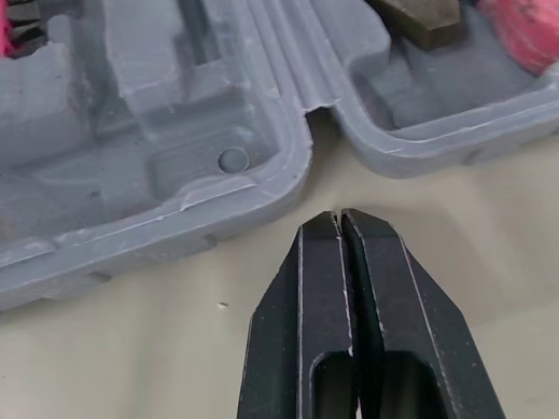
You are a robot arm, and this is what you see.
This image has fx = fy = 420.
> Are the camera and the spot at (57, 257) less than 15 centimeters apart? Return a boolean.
True
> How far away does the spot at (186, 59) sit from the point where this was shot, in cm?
10.7
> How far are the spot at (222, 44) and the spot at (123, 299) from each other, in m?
0.069
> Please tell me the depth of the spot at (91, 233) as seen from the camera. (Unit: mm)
87
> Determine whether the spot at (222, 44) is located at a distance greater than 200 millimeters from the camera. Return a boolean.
False
